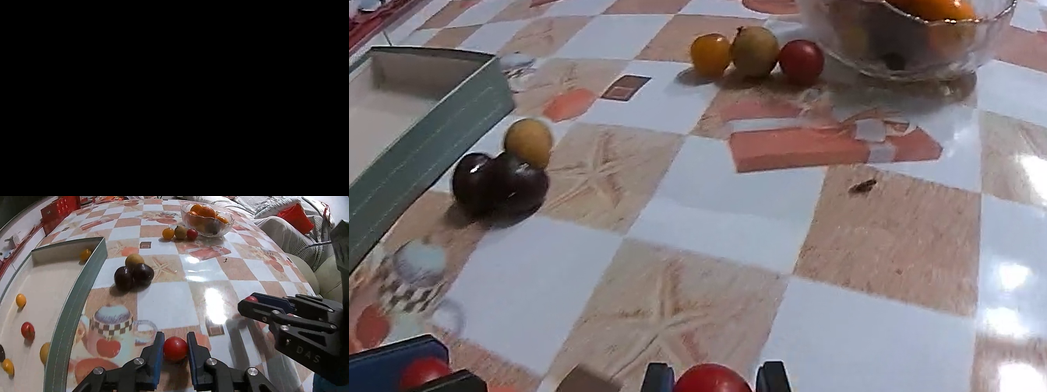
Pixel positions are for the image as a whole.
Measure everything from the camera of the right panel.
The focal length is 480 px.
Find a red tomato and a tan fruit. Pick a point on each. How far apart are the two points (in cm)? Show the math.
Red tomato: pixel (799, 61), depth ≈ 22.3 cm
Tan fruit: pixel (754, 52), depth ≈ 22.4 cm
Gap in the image plane ≈ 2.4 cm
Depth gap = 22.4 − 22.3 = 0.1 cm
Total distance = √(gap in the image plane² + depth gap²) = √(2.4² + 0.1²) = 2.4 cm
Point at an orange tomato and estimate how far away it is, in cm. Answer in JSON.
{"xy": [710, 53], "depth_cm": 23.6}
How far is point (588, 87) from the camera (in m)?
0.259
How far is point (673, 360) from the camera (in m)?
0.151
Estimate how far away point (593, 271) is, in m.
0.177
